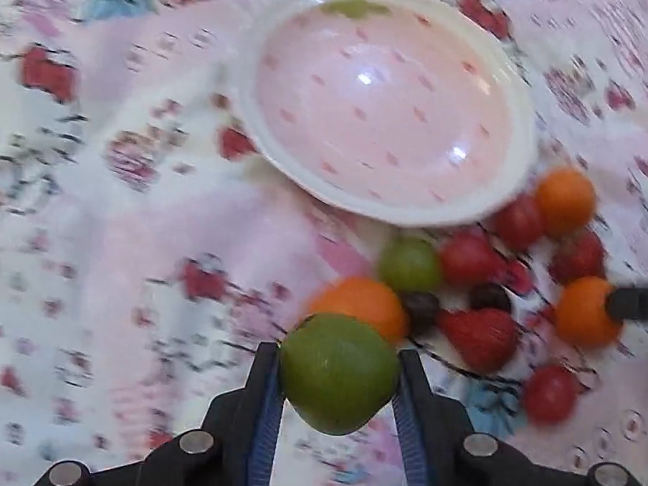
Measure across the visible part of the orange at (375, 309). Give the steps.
Real size ≈ 4.1 cm
Opposite edges: (320, 293), (407, 319)
Size in pixels = √((407 - 320)² + (319 - 293)²) = 91 px
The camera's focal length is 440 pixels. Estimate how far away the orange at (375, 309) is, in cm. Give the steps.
Depth = focal length × real size / size in pixels = 440 × 4.1 / 91 = 19.8 cm
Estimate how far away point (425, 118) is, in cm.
28.2
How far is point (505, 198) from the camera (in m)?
0.239
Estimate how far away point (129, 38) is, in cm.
24.0
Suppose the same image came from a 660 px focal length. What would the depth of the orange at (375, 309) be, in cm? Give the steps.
Depth = focal length × real size / size in pixels = 660 × 4.1 / 91 = 29.7 cm
